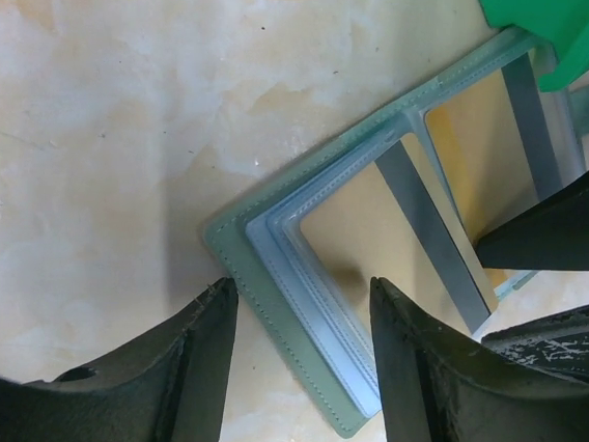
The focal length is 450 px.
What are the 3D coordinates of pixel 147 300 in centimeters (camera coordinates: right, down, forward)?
(-4.7, 2.6, 14.5)

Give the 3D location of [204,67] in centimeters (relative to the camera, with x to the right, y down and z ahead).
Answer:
(-2.8, -4.7, 13.9)

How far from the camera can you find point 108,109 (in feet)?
0.431

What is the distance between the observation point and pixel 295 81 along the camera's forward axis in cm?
15.0

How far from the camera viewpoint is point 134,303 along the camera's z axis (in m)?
0.144

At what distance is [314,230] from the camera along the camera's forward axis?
15.2cm

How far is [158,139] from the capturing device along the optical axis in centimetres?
13.8

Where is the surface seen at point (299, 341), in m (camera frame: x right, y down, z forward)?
(0.002, 0.044, 0.161)

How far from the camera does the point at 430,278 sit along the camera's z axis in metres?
0.170

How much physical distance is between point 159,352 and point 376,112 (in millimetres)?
115

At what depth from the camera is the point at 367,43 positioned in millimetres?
158

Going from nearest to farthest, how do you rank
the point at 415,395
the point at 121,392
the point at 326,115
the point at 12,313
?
the point at 121,392, the point at 415,395, the point at 12,313, the point at 326,115

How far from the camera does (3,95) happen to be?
0.121m

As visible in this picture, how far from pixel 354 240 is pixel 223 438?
0.287ft

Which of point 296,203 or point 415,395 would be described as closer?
point 415,395

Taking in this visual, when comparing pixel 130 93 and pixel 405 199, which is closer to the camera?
pixel 130 93

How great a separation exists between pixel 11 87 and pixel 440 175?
14.1 cm

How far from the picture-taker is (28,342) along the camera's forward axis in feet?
0.440

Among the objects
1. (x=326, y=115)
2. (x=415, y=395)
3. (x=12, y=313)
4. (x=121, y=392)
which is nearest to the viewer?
(x=121, y=392)

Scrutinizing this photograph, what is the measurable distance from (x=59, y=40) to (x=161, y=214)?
0.183 feet

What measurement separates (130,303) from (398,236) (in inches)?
3.74

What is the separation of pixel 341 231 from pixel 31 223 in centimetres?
9.6

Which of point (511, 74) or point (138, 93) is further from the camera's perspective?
point (511, 74)
